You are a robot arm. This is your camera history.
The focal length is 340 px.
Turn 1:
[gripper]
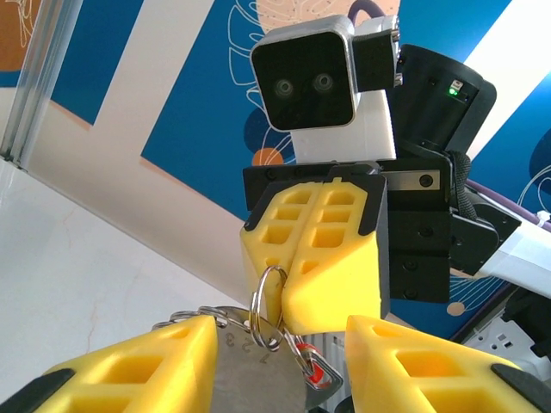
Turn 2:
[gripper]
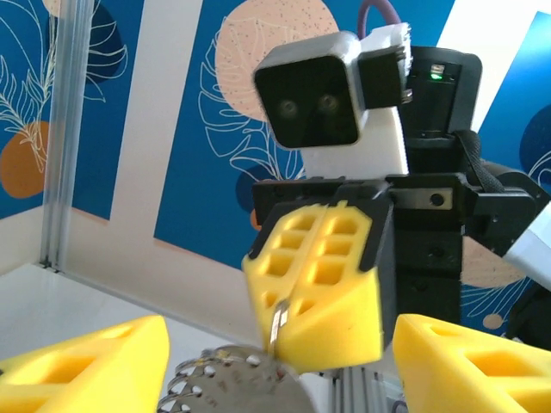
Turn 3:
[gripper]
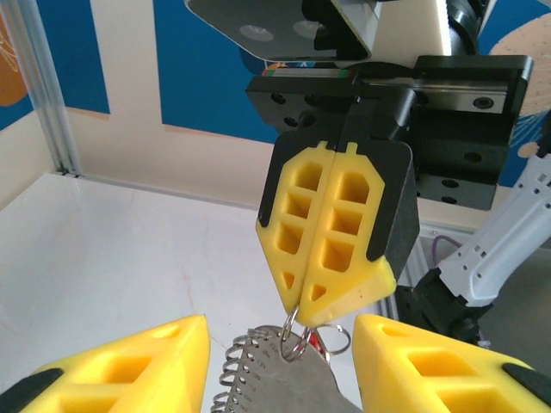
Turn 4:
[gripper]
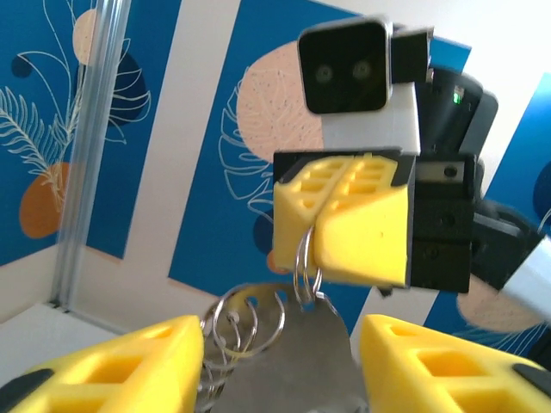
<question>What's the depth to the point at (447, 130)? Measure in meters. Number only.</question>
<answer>0.219</answer>
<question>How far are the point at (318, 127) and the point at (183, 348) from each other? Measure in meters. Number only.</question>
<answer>0.599</answer>
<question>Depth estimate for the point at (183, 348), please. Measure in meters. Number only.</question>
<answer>0.077</answer>
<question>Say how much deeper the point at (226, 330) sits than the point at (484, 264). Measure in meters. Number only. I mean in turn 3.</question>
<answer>0.090</answer>
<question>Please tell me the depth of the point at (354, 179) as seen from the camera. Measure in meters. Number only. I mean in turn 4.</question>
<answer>0.132</answer>
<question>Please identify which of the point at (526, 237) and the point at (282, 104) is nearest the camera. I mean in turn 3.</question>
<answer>point at (282, 104)</answer>
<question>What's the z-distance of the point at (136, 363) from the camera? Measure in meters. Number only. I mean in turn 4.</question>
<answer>0.071</answer>
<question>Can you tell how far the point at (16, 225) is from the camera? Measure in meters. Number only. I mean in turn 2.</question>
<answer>0.692</answer>
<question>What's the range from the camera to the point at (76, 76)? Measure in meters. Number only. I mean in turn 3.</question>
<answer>0.665</answer>
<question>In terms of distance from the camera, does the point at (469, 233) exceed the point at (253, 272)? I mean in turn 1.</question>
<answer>Yes.</answer>
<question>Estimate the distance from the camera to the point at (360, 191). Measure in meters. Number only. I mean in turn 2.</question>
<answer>0.146</answer>
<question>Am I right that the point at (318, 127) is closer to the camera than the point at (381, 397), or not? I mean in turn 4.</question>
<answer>No.</answer>
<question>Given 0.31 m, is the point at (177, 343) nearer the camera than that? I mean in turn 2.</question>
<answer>No.</answer>
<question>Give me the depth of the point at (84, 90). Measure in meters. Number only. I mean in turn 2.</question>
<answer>0.693</answer>
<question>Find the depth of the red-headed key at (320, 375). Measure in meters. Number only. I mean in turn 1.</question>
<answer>0.096</answer>
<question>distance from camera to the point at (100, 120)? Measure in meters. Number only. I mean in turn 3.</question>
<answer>0.719</answer>
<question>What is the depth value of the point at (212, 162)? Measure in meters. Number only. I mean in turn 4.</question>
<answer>0.686</answer>
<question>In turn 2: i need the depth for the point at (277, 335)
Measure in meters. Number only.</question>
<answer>0.101</answer>
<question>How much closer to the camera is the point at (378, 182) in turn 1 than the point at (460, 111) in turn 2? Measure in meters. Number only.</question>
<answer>0.076</answer>
